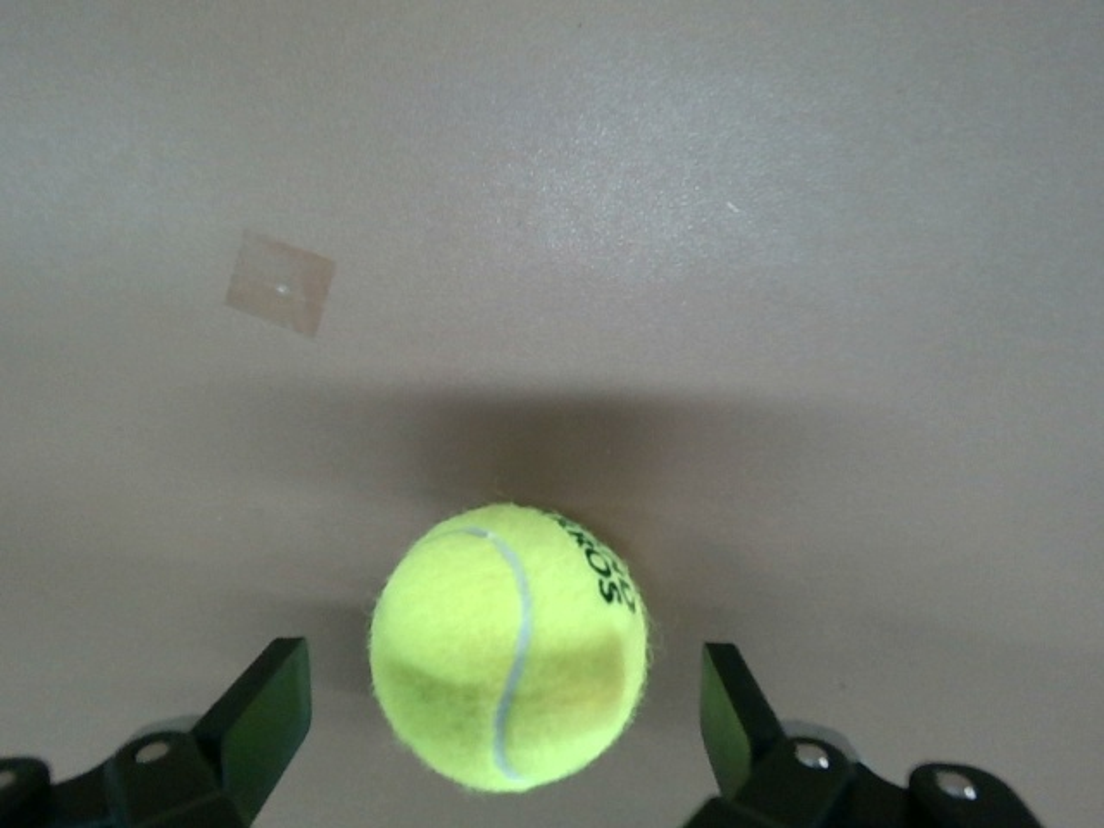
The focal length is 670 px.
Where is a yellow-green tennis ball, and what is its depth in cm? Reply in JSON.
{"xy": [508, 646], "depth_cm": 14.8}
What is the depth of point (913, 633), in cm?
18.6
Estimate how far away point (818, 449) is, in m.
0.18
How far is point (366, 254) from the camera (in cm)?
18.7
